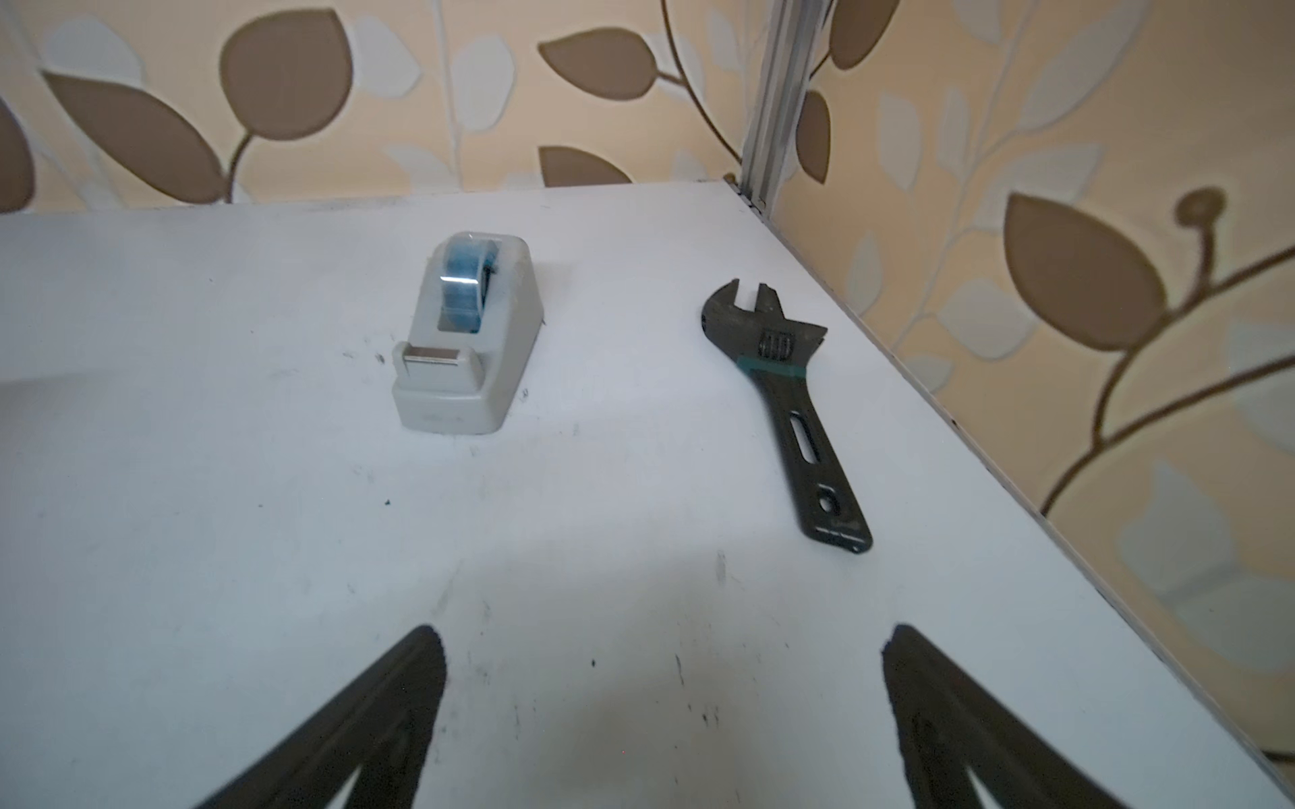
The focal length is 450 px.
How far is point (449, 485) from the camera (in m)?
0.229
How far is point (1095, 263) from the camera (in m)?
0.234
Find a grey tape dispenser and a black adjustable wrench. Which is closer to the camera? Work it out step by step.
Grey tape dispenser: at (467, 336), depth ≈ 25.3 cm
Black adjustable wrench: at (792, 398), depth ≈ 28.6 cm
Compare the depths: 25.3 < 28.6
Closer: grey tape dispenser
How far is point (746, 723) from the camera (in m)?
0.170
